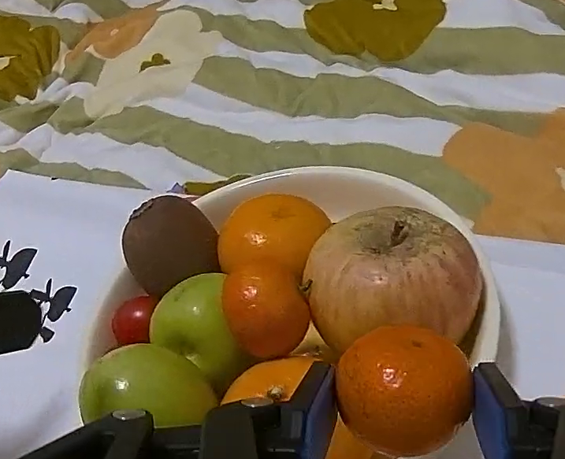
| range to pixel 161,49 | 99.8 centimeters |
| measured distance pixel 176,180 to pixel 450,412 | 66.0 centimeters |
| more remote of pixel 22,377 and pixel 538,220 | pixel 538,220 |
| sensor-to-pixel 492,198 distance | 55.6 centimeters |
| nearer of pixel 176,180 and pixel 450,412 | pixel 450,412 |
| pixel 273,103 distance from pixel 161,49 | 31.4 centimeters |
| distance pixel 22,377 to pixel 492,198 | 45.2 centimeters |
